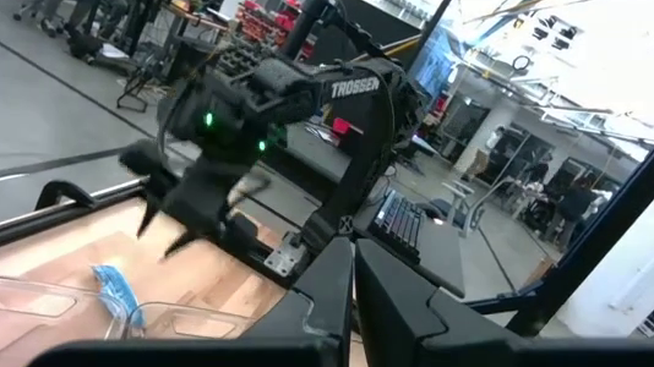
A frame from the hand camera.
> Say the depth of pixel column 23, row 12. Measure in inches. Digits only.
151.9
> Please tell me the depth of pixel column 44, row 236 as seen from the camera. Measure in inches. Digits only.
21.6
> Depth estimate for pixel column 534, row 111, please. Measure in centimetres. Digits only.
469.5
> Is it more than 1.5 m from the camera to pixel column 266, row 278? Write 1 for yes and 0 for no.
0
